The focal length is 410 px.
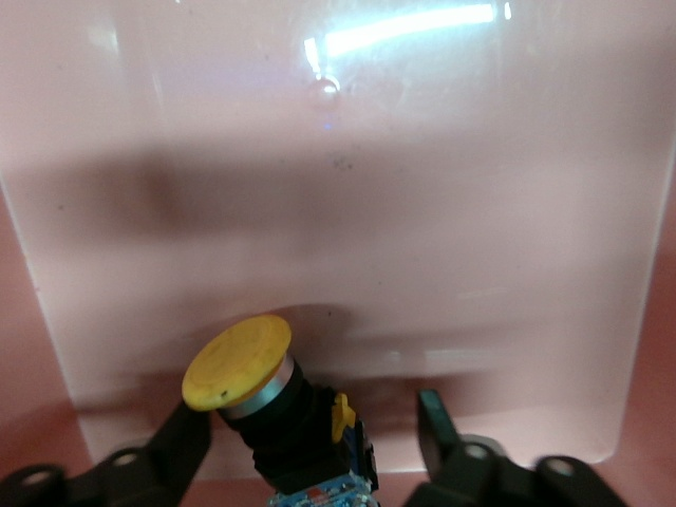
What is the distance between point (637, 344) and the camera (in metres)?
0.147

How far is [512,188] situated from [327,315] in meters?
0.076

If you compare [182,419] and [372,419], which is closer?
[182,419]

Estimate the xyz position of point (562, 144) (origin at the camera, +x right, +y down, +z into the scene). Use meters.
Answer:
(0.069, -0.035, 0.127)

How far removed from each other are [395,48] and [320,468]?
136mm

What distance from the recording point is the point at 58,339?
6.07 inches

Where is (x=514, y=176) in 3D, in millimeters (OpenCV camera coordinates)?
(56, -25, 130)

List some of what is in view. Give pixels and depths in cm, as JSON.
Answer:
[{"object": "button", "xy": [238, 364], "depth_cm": 12.6}]

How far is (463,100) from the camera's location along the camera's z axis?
0.404 feet

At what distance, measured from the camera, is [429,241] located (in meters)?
0.138

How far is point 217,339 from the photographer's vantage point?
0.142m

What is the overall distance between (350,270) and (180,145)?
0.069 metres

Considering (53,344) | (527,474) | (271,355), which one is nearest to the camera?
(527,474)

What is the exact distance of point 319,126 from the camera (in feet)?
0.415

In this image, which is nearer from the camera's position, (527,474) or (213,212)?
(527,474)

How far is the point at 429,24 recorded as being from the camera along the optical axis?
117 millimetres

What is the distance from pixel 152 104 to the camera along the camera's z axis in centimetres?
12.5

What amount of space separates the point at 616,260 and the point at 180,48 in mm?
157
